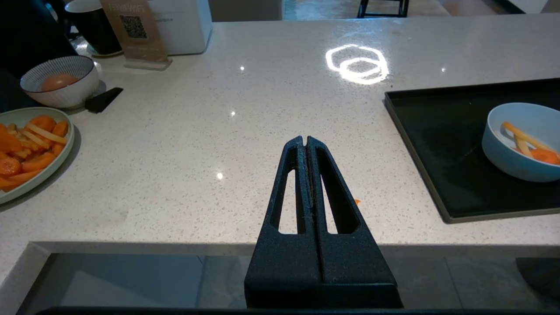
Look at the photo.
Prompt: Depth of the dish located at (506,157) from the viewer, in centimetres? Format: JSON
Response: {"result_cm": 36}

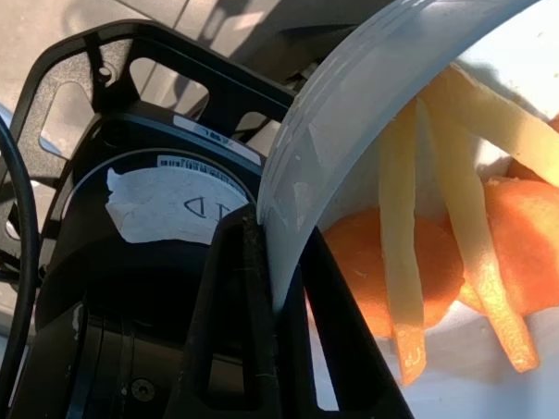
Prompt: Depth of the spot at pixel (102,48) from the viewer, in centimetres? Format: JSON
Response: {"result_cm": 24}

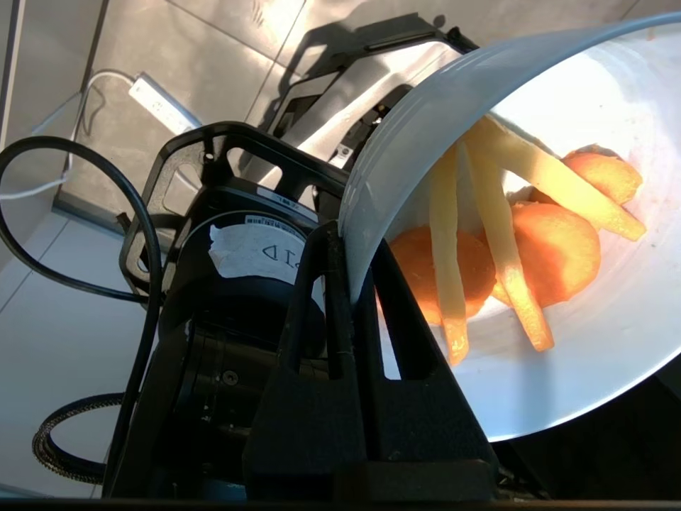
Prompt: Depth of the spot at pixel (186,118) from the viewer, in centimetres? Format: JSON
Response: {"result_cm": 112}

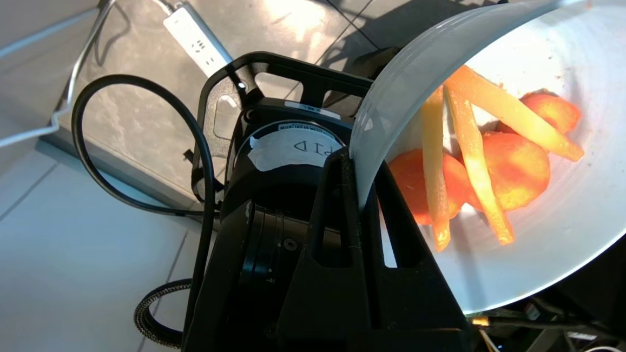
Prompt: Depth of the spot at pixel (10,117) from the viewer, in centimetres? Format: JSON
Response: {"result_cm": 55}

